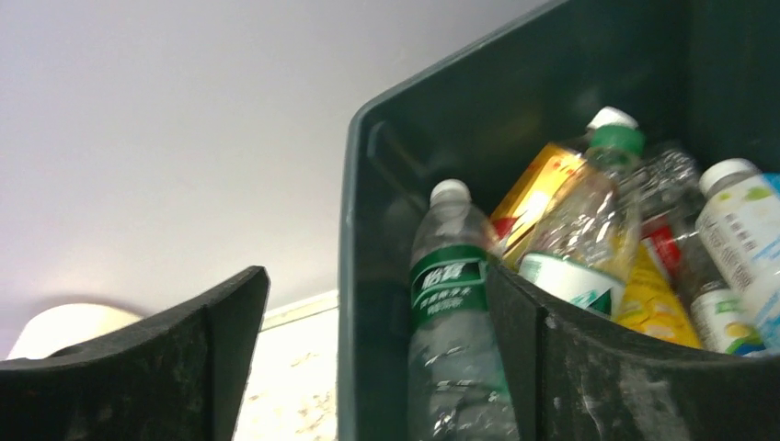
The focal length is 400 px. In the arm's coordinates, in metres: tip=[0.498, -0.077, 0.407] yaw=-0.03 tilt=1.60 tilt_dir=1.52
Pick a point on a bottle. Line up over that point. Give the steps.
Bottle: at (578, 259)
Going straight down, the gripper lands at: (452, 342)
Error right in the image ≈ 0.068 m
Error up in the image ≈ 0.053 m
Image right, in the arm's axes = (cos(yaw), sin(yaw)) = (cos(-0.03), sin(-0.03)) = (1.000, -0.030)
Image up, in the arm's axes = (-sin(yaw), cos(yaw)) = (0.030, 1.000)
Move = error right × image right + error up × image up = 0.068 × (1.000, -0.030) + 0.053 × (0.030, 1.000) = (0.070, 0.051) m
Goal = tip + move = (0.498, -0.077) + (0.070, 0.051) = (0.568, -0.026) m
Distance to move = √(0.070² + 0.051²) = 0.087 m
Lined up already (within 0.02 m)? 0.087 ≥ 0.02, so no
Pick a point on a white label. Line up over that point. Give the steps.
White label: at (591, 289)
Going straight down, the gripper lands at: (452, 342)
Error right in the image ≈ 0.069 m
Error up in the image ≈ 0.035 m
Image right, in the arm's axes = (cos(yaw), sin(yaw)) = (cos(-0.03), sin(-0.03)) = (1.000, -0.030)
Image up, in the arm's axes = (-sin(yaw), cos(yaw)) = (0.030, 1.000)
Move = error right × image right + error up × image up = 0.069 × (1.000, -0.030) + 0.035 × (0.030, 1.000) = (0.070, 0.033) m
Goal = tip + move = (0.498, -0.077) + (0.070, 0.033) = (0.568, -0.044) m
Distance to move = √(0.070² + 0.033²) = 0.077 m
Lined up already (within 0.02 m)? 0.077 ≥ 0.02, so no
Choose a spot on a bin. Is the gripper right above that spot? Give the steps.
Bin: at (672, 60)
Going straight down, the gripper lands at: (452, 342)
Error right in the image ≈ 0.179 m
Error up in the image ≈ 0.193 m
Image right, in the arm's axes = (cos(yaw), sin(yaw)) = (cos(-0.03), sin(-0.03)) = (1.000, -0.030)
Image up, in the arm's axes = (-sin(yaw), cos(yaw)) = (0.030, 1.000)
Move = error right × image right + error up × image up = 0.179 × (1.000, -0.030) + 0.193 × (0.030, 1.000) = (0.185, 0.188) m
Goal = tip + move = (0.498, -0.077) + (0.185, 0.188) = (0.683, 0.111) m
Distance to move = √(0.185² + 0.188²) = 0.264 m
Lined up (within 0.02 m)? 0.264 ≥ 0.02, so no
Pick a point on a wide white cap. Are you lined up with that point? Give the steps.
Wide white cap: at (727, 167)
Going straight down, the gripper lands at: (452, 342)
Error right in the image ≈ 0.176 m
Error up in the image ≈ 0.113 m
Image right, in the arm's axes = (cos(yaw), sin(yaw)) = (cos(-0.03), sin(-0.03)) = (1.000, -0.030)
Image up, in the arm's axes = (-sin(yaw), cos(yaw)) = (0.030, 1.000)
Move = error right × image right + error up × image up = 0.176 × (1.000, -0.030) + 0.113 × (0.030, 1.000) = (0.179, 0.108) m
Goal = tip + move = (0.498, -0.077) + (0.179, 0.108) = (0.677, 0.031) m
Distance to move = √(0.179² + 0.108²) = 0.209 m
Lined up (within 0.02 m)? 0.209 ≥ 0.02, so no
